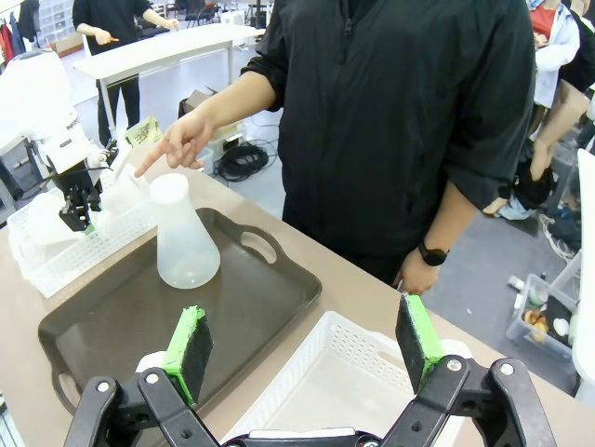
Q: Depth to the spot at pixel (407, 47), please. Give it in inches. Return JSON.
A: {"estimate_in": 15.4}
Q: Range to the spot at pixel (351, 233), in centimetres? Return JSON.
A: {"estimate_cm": 64.9}
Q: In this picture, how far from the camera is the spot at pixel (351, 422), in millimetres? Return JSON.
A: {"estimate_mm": 379}
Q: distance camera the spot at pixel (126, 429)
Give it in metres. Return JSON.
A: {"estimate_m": 0.084}
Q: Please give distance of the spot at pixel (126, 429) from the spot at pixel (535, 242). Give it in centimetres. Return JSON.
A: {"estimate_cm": 247.1}
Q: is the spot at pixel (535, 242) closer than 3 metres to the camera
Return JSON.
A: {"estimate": true}
